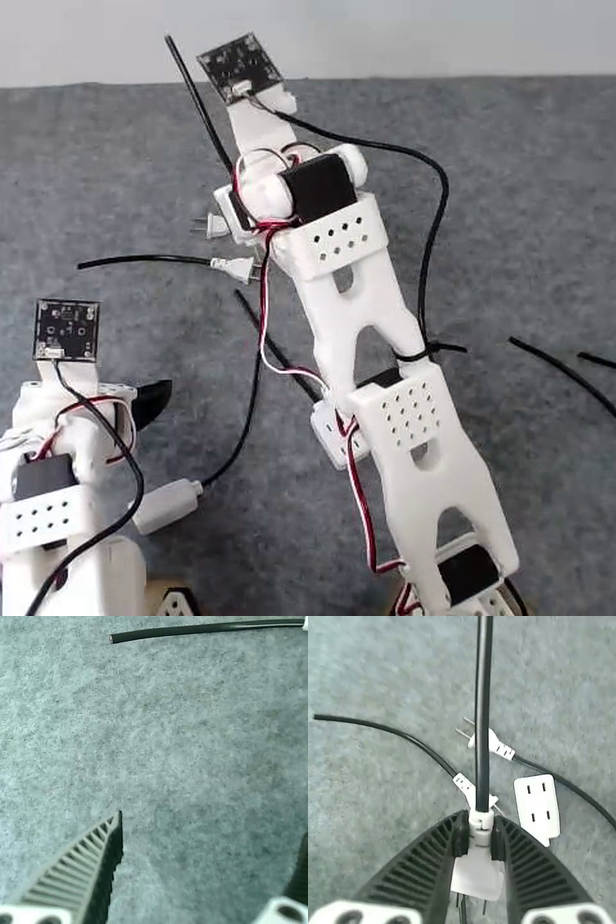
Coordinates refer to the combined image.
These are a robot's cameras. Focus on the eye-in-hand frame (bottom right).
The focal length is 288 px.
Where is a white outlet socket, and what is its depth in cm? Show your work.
Pixel: (536, 807)
Edge pixels: (518, 814), (557, 808)
Apparent size = √((557 − 518)² + (814 − 808)²) = 39 px
Actual size ≈ 3.2 cm
Distance from the camera = focal length × actual size ÷ apparent size = 288 × 3.2 ÷ 39 = 23.6 cm
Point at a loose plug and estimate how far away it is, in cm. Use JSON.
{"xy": [461, 781], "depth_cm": 23.8}
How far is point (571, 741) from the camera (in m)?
0.254
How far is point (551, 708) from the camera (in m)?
0.258
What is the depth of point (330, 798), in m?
0.243
